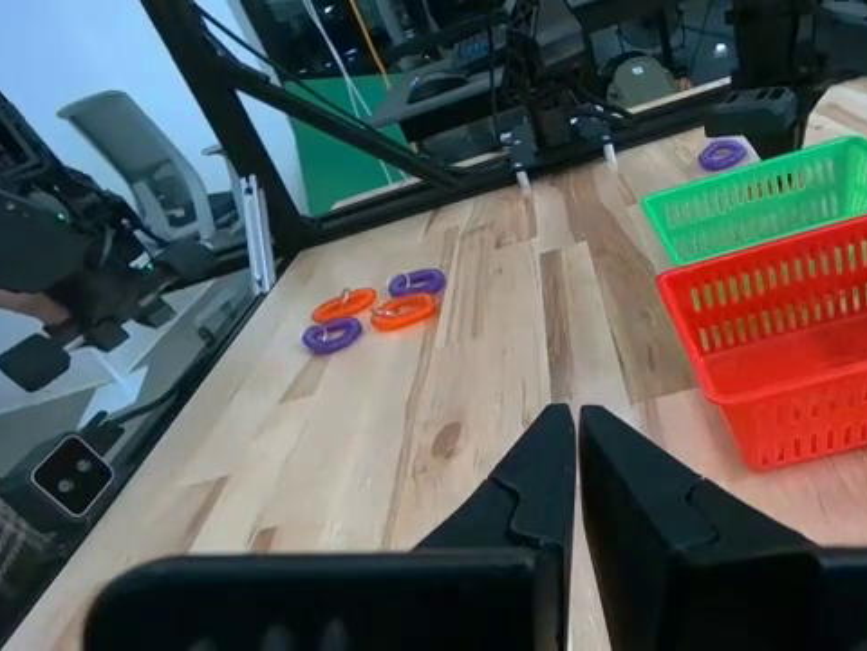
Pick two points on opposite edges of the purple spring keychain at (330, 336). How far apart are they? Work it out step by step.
Real size ≈ 5.4 cm
Endpoints: (305, 345), (362, 327)
Apparent size = √((362 - 305)² + (345 - 327)²) = 60 px
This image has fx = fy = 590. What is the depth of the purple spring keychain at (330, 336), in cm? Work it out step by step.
Depth = focal length · real size / apparent size = 590 · 5.4 / 60 = 53.1 cm
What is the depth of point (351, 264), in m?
0.663
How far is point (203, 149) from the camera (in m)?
2.803
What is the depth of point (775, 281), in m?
0.326
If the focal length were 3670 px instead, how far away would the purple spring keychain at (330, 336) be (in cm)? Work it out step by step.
Depth = focal length · real size / apparent size = 3670 · 5.4 / 60 = 330.3 cm
